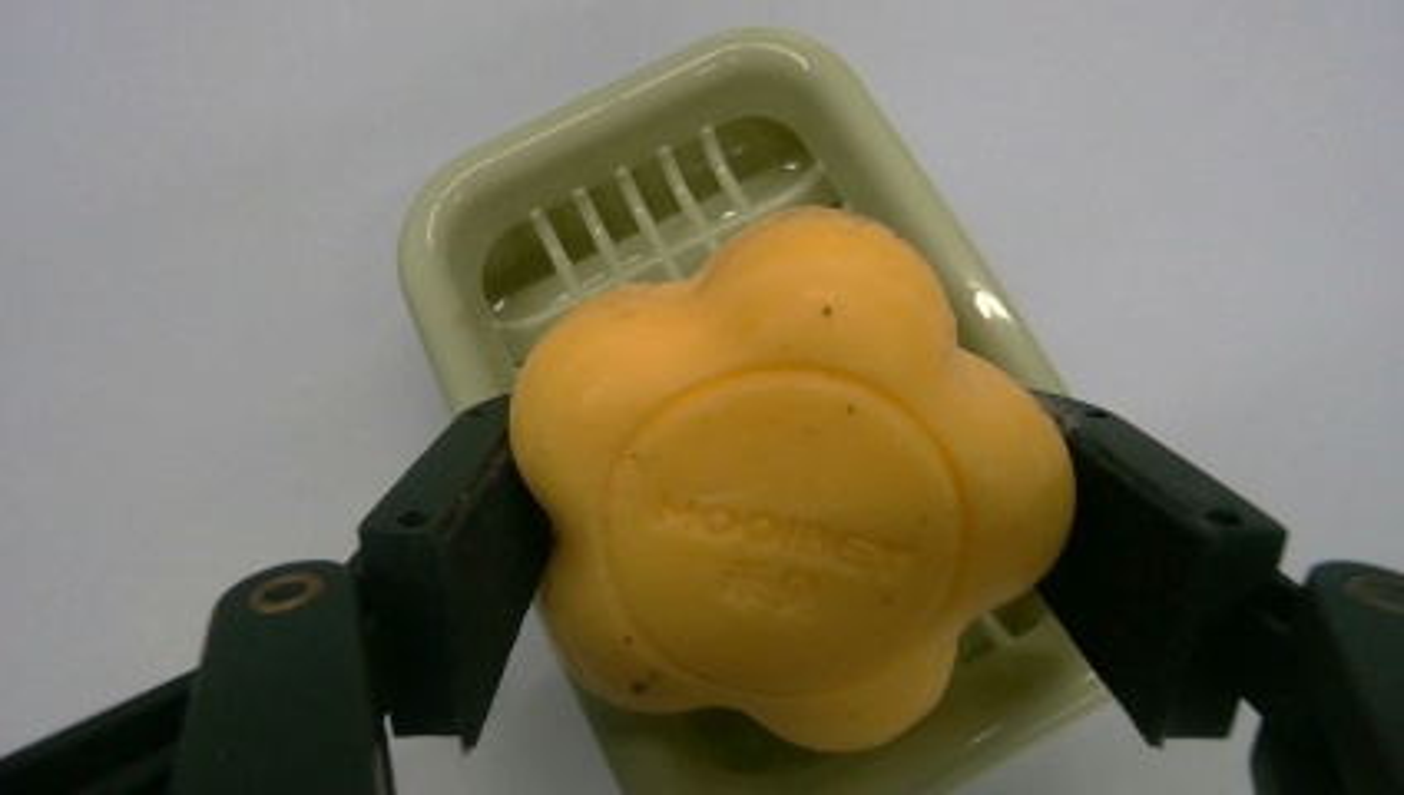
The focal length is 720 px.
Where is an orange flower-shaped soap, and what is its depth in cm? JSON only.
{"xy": [793, 498], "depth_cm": 6.8}
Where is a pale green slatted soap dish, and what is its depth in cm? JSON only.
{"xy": [663, 183], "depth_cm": 13.7}
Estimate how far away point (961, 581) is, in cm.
7.0
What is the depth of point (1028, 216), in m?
0.150
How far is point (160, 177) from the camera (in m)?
0.163
